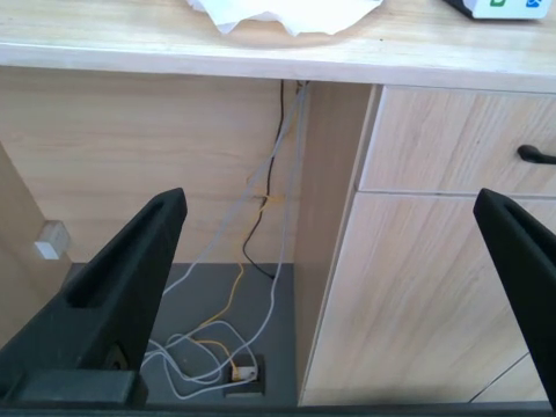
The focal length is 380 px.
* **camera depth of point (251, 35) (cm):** 35
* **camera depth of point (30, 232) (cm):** 105
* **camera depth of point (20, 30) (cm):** 34
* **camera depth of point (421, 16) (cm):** 39
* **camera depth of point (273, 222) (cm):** 113
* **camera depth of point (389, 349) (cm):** 70
